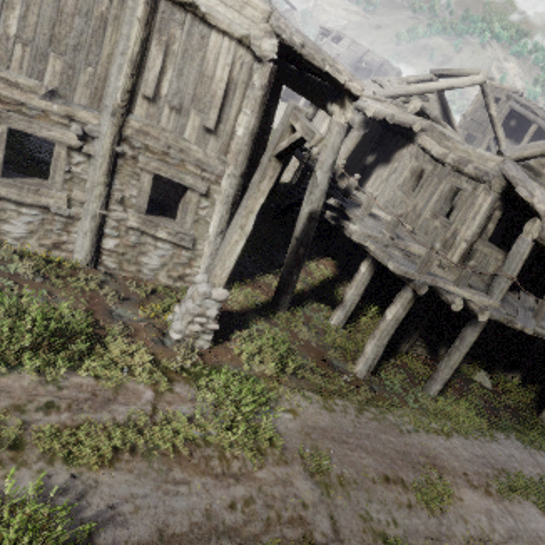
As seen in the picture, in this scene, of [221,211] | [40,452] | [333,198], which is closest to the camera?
[40,452]

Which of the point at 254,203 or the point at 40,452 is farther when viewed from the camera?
the point at 254,203

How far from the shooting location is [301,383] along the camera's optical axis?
36.0 ft

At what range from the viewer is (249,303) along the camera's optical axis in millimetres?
13183

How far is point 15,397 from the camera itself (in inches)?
293

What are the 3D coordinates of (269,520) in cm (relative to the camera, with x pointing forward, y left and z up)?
(724, 1, -343)

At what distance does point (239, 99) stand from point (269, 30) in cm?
137

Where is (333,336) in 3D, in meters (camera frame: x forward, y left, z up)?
(13.29, -1.59, -1.64)

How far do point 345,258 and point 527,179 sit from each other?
748 cm

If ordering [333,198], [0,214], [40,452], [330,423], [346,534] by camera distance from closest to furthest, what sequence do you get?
[40,452] → [346,534] → [330,423] → [0,214] → [333,198]

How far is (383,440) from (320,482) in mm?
2293

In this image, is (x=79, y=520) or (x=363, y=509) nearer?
(x=79, y=520)

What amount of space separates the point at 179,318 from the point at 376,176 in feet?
37.3

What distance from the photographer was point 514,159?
13.9 m

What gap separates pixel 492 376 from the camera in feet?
54.5

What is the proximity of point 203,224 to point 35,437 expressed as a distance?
19.5ft

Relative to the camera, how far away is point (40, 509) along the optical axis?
5.92 meters

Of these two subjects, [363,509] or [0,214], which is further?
[0,214]

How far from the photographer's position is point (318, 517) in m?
7.65

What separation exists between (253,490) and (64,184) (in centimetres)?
663

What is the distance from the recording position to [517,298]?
48.5 feet

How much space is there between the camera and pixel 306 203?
12.4 meters

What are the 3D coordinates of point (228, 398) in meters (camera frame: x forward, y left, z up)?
(8.74, 0.67, -2.06)
